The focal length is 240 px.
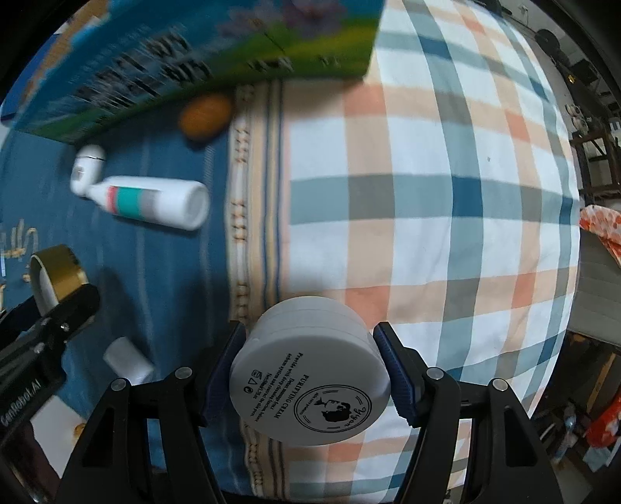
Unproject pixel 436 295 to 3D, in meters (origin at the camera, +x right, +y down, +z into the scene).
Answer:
(0.118, 0.030, 0.197)

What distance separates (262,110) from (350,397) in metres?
0.232

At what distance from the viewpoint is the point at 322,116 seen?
187 millimetres

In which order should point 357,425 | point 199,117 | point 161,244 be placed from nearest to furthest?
1. point 357,425
2. point 199,117
3. point 161,244

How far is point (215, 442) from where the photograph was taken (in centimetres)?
22.6

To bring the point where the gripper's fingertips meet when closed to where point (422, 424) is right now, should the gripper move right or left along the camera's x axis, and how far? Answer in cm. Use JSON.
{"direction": "right", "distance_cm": 3.7}

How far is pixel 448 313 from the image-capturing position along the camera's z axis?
0.650ft

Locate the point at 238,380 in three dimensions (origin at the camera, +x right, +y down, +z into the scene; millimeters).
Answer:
(-27, 46, 83)

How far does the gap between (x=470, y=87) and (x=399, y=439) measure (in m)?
0.414

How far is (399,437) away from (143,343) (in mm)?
329

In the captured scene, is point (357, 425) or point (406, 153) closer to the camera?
point (357, 425)

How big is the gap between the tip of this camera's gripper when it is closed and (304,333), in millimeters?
51

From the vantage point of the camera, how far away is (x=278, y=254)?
0.673ft

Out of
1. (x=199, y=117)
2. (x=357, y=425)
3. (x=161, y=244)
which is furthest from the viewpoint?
(x=161, y=244)

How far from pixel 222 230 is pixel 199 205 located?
0.032 metres

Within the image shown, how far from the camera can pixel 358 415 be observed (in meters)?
0.084

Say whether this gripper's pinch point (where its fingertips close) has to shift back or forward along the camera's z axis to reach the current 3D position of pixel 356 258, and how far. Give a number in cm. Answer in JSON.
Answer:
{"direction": "forward", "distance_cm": 7.0}

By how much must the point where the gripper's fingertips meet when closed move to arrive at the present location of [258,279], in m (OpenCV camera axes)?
(-0.045, -0.022, 0.080)

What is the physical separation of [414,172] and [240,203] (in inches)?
6.22

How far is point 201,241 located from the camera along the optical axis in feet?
0.691

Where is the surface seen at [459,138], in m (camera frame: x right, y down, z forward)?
(0.146, -0.120, 0.173)

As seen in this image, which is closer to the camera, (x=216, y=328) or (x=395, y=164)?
(x=395, y=164)

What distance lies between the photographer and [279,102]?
18.7cm

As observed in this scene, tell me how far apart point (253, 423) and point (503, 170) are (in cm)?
29.0

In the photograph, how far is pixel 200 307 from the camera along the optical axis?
0.218 m

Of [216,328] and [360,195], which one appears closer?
[360,195]

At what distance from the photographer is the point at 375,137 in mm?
185
